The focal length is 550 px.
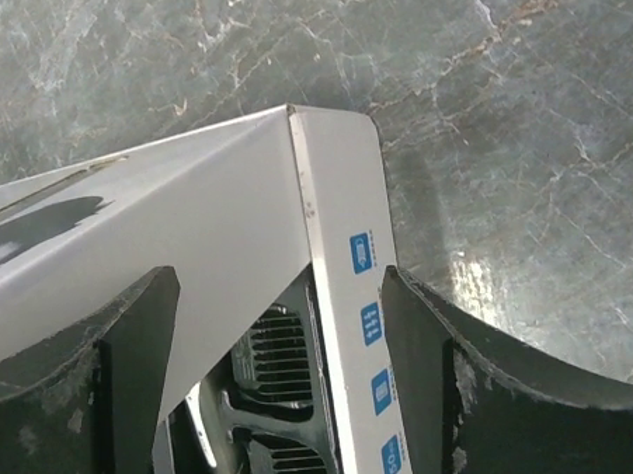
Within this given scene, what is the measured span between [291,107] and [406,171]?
2.67 inches

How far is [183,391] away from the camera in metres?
0.16

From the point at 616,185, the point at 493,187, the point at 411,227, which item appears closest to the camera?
the point at 616,185

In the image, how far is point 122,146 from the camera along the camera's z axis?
0.36 m

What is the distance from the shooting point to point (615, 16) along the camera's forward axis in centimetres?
19.3

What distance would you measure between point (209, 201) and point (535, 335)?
0.14 m

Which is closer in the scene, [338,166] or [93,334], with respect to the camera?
[93,334]

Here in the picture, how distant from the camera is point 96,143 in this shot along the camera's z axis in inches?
14.92

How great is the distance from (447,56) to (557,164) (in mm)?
63

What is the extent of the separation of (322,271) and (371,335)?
0.04 m

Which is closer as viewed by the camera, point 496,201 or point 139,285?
point 139,285

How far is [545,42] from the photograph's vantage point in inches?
8.16

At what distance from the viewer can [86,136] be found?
38.6 cm

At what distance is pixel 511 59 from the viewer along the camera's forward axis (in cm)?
21.6

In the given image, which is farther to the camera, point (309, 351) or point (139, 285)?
point (309, 351)

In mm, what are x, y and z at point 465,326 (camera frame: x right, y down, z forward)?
(27, 16, 103)

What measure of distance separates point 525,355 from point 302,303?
13.8 cm

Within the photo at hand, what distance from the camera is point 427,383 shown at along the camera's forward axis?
0.352ft

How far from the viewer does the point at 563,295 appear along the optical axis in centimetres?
22.0

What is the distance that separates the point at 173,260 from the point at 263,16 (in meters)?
0.17

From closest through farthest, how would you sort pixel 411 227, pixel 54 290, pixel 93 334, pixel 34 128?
pixel 93 334
pixel 54 290
pixel 411 227
pixel 34 128

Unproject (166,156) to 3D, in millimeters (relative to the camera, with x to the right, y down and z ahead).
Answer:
(-55, -30, 197)

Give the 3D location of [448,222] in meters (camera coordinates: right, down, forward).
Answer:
(0.057, -0.007, 0.242)
